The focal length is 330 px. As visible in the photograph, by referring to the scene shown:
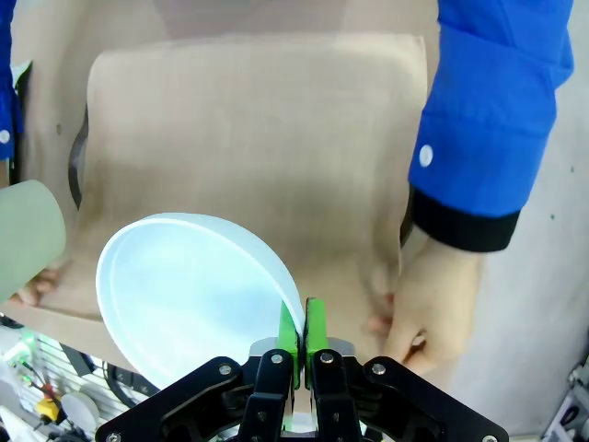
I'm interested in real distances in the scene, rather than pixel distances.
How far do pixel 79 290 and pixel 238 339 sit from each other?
0.394 m

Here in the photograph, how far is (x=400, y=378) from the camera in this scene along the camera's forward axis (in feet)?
0.310

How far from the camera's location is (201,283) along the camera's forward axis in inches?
6.43

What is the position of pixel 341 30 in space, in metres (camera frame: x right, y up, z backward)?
(0.048, 0.218, -0.324)

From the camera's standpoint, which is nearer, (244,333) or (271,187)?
(244,333)

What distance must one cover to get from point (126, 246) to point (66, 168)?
357 millimetres

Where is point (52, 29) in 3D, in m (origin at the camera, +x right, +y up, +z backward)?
(-0.392, 0.318, -0.359)

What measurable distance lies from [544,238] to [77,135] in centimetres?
158.4

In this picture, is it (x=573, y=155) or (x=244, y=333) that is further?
(x=573, y=155)

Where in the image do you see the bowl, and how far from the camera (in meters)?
[194, 295], 0.167 meters

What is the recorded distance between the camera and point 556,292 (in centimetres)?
120.1

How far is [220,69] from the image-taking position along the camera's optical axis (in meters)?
0.338

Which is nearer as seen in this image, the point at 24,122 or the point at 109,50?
the point at 109,50

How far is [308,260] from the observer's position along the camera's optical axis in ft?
1.203

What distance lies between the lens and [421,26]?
31.1 centimetres

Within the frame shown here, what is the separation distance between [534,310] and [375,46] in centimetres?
146.6

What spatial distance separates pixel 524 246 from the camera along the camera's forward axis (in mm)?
1191

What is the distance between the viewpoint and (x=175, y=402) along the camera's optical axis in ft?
0.277

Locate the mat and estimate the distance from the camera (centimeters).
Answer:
(259, 138), 35.1 centimeters
